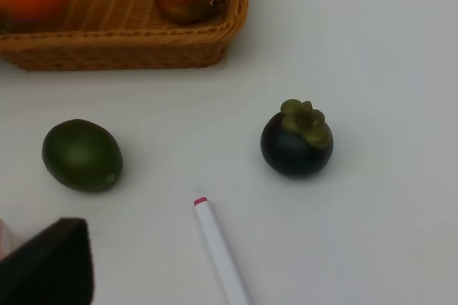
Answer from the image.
<question>Is the gripper lined up with the mangosteen @ (296, 137) to within 0.05 meters? Reply YES or NO.</question>
<answer>NO</answer>
<question>the move, not forward, that aims the claw at the marker @ (234, 288) (metres)?</question>
<answer>0.025 meters to the left, then 0.180 meters down</answer>
<question>Am I, at my fingertips, closer than 0.7 meters to the lime @ (81, 154)? Reply YES or NO.</question>
<answer>YES</answer>
<question>Advance the TCP 0.08 meters along its approach direction: would it remain short of the marker @ (234, 288)? Reply YES or NO.</question>
<answer>YES</answer>
